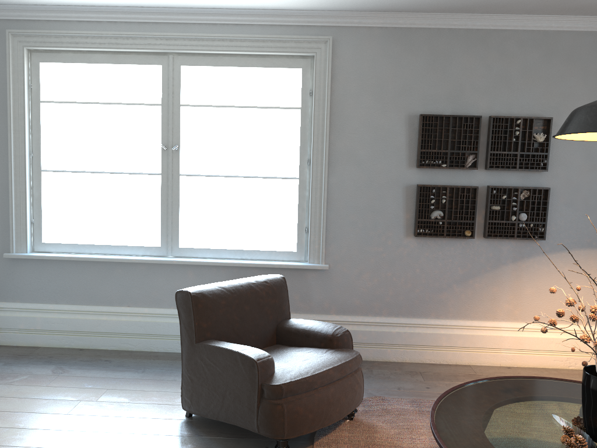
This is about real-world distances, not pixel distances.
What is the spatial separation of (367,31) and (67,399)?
11.1 feet

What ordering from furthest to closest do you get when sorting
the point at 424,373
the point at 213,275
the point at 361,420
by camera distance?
the point at 213,275
the point at 424,373
the point at 361,420

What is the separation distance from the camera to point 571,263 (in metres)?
4.12

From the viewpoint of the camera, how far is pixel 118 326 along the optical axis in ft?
14.0

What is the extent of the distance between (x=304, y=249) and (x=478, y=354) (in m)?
1.64

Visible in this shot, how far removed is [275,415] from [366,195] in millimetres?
2045

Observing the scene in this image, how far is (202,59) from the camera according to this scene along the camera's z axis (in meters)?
4.12

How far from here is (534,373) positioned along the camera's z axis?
4.04 meters

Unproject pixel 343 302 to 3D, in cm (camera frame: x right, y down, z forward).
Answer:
(37, 67, 421)

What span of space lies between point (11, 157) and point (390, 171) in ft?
9.98

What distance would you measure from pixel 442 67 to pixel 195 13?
1.97 meters

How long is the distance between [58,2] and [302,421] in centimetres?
350

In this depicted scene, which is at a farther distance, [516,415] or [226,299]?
[226,299]

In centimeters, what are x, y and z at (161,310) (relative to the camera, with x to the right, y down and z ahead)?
(-113, 74, 426)

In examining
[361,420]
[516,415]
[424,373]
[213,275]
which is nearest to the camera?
[516,415]

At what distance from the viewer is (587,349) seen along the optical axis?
4131mm

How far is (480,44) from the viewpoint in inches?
157

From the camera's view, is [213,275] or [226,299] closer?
[226,299]

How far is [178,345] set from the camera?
4.25 meters

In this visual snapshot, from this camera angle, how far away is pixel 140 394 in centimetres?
345

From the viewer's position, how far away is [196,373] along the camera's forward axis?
299 cm

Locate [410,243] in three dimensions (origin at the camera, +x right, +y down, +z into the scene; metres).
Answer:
(0.90, 0.18, 4.15)
